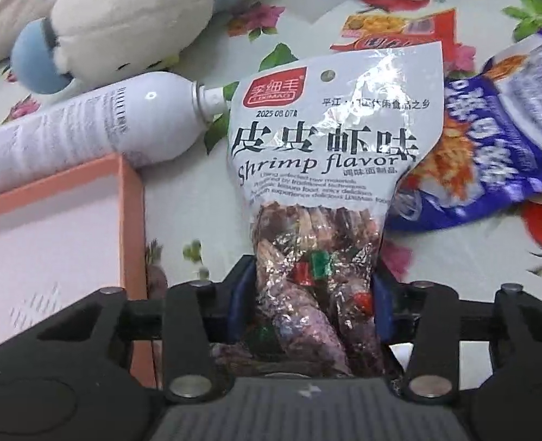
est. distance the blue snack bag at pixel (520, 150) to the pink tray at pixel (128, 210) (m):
0.230
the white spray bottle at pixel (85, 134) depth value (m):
0.237
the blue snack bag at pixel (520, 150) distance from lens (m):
0.198
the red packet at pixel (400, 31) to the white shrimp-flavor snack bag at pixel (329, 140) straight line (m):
0.168
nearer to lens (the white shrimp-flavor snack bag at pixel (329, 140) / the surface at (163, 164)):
white shrimp-flavor snack bag at pixel (329, 140)
